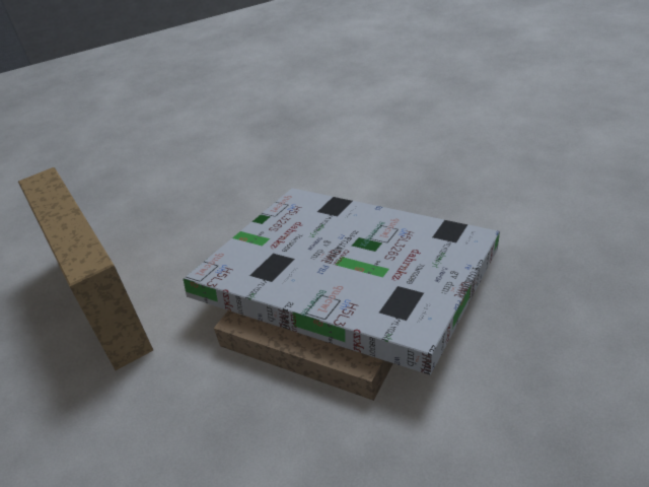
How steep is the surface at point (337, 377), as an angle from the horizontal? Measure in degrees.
90°
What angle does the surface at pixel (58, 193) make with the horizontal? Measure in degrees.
0°
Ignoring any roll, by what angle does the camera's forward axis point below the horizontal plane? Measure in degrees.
40°
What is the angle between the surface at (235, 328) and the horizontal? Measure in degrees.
0°
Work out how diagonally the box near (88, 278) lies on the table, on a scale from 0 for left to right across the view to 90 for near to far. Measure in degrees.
57°
